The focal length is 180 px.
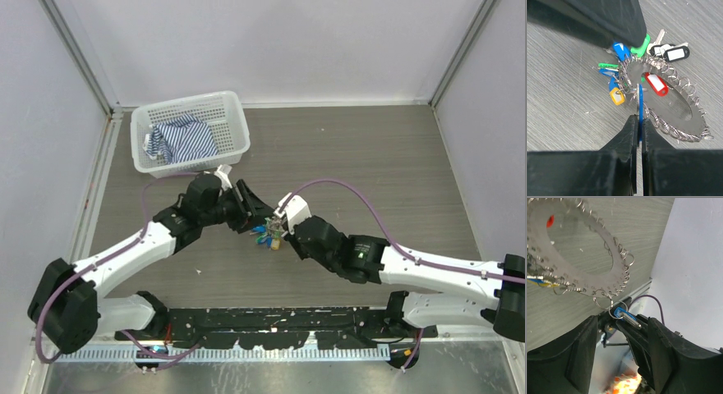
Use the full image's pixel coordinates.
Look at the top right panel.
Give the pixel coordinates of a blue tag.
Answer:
[641, 104]

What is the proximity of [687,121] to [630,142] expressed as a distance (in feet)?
0.691

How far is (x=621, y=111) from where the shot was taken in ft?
0.915

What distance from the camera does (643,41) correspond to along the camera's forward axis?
0.346 feet

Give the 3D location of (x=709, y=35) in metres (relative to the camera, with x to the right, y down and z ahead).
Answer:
(0.150, -0.113, 0.301)

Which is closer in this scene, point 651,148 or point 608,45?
point 651,148

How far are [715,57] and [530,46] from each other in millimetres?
303

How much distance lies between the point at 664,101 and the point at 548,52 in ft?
0.641

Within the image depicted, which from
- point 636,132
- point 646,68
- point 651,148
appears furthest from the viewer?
point 646,68

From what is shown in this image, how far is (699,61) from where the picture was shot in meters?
0.294

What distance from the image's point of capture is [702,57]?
0.295 metres

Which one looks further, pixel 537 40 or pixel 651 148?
pixel 537 40

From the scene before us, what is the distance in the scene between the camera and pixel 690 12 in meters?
0.304

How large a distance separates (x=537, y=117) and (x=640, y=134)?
0.211 meters

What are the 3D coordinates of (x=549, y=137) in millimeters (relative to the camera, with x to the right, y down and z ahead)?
(-110, 58, 271)

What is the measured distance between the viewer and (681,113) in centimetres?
28.1

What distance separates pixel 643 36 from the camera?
0.104 m

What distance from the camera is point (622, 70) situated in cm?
25.9
